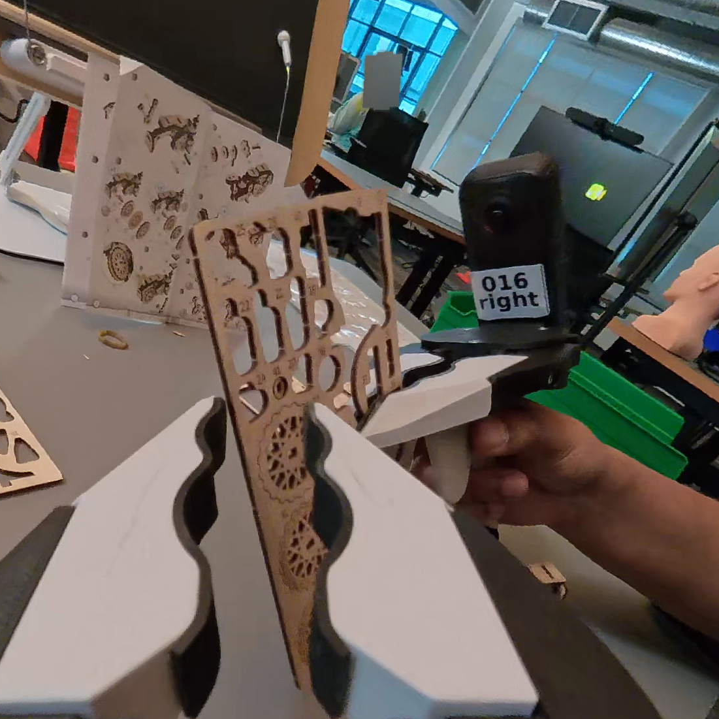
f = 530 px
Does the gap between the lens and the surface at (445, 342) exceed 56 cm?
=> no
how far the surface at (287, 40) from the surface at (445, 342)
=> roughly 33.2 cm
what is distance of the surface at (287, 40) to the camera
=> Close to 48.1 cm.
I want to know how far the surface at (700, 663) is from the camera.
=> 42.3 cm from the camera.
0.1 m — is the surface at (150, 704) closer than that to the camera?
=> yes
